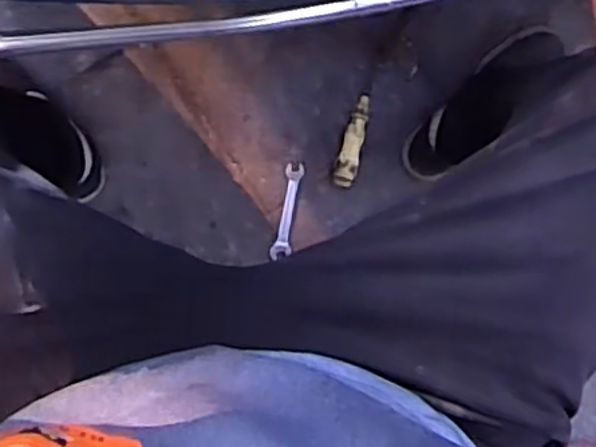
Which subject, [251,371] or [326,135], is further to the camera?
[326,135]

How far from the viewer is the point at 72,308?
1.899 feet

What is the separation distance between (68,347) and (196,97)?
57.5cm

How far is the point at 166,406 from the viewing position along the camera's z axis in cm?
48.7

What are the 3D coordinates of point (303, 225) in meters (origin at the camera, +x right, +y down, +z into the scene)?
(0.007, 0.003, 1.093)

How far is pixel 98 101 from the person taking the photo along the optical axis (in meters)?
1.060

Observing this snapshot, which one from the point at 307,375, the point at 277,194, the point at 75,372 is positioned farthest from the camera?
the point at 277,194

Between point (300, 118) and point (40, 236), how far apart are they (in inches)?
22.99

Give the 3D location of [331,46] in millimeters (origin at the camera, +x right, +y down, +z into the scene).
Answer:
(48, -254, 1108)

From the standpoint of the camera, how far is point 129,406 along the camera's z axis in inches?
19.42

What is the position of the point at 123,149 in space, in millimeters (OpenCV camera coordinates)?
(-241, -103, 1058)

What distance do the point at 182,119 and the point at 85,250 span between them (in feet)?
1.667

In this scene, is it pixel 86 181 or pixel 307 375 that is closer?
pixel 307 375

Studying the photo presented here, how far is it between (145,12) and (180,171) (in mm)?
219

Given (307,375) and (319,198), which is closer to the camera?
(307,375)

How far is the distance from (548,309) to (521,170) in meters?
0.109

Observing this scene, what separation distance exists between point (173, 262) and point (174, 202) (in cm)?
47.8

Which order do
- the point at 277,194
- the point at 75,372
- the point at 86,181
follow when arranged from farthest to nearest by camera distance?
the point at 277,194, the point at 86,181, the point at 75,372

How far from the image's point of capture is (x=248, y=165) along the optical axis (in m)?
1.089

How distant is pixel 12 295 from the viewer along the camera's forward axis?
1.844ft

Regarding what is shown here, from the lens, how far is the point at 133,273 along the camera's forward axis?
23.22 inches

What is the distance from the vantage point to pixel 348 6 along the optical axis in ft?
2.797

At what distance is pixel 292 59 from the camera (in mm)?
1099
